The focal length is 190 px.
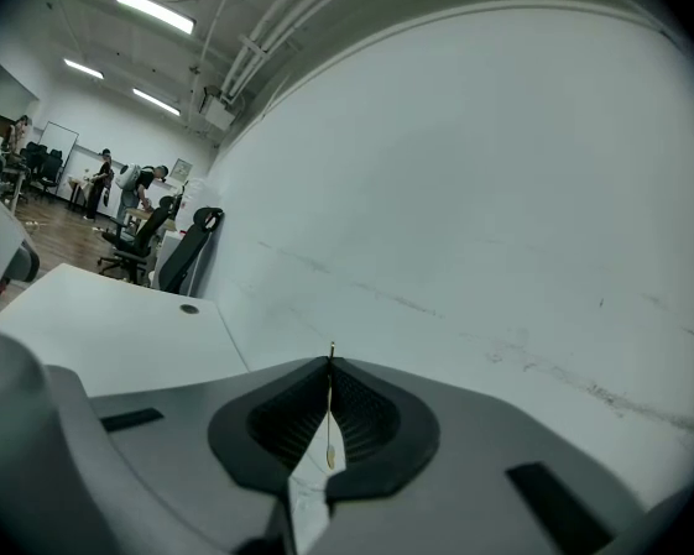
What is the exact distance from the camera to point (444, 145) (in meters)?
0.25

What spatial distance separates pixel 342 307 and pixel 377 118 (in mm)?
446

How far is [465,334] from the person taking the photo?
7.66 inches

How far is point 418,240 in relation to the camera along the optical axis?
0.25 metres

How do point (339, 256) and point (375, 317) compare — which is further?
point (339, 256)

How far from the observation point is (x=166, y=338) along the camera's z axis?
13.46 inches

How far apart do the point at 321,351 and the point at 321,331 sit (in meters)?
0.03

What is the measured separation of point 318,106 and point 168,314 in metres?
0.94

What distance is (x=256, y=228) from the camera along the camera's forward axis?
0.60m

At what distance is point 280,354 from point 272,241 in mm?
305

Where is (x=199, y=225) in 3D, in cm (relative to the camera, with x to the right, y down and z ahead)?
(-90.4, -31.5, 93.8)

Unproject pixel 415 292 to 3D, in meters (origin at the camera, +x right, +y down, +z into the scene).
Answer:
(0.090, 0.020, 0.243)

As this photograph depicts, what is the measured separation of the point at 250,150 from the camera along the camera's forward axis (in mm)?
1112

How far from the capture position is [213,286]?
0.77 meters

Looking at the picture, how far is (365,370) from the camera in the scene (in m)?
0.09

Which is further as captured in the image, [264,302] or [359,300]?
[264,302]

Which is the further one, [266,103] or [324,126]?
[266,103]

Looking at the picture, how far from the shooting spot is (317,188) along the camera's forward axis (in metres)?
0.43

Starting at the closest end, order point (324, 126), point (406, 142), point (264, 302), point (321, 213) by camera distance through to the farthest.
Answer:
point (406, 142)
point (321, 213)
point (264, 302)
point (324, 126)

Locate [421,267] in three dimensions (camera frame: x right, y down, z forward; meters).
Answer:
(0.100, -0.013, 0.244)

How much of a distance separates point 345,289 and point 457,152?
0.947 ft

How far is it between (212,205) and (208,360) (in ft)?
4.56

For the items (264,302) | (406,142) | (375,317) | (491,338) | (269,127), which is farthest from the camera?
(269,127)
